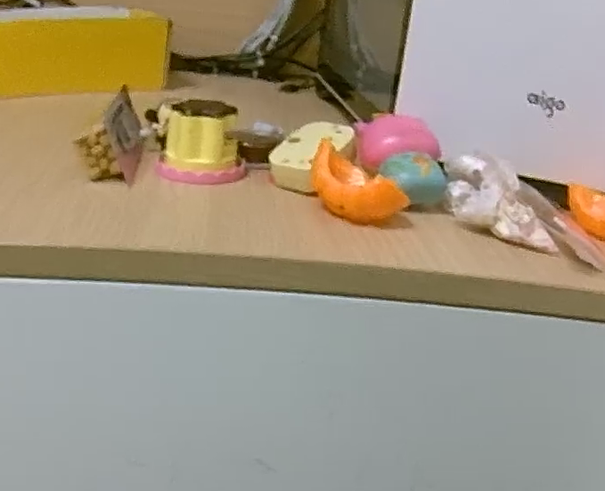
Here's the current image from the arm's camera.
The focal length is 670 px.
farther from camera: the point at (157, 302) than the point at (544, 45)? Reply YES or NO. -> NO
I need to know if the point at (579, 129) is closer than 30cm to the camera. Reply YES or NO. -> NO
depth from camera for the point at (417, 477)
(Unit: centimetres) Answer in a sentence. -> The picture puts the point at (417, 477) at a depth of 36.1cm.
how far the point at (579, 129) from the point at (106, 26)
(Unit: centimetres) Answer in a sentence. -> Measured in 3D, the distance from the point at (579, 129) to the point at (106, 26) is 43.8cm.
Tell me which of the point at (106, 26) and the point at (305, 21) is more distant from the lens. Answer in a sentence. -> Of the point at (106, 26) and the point at (305, 21), the more distant from the viewpoint is the point at (305, 21).
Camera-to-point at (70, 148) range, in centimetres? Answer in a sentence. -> From where the picture was taken, the point at (70, 148) is about 44.0cm away.
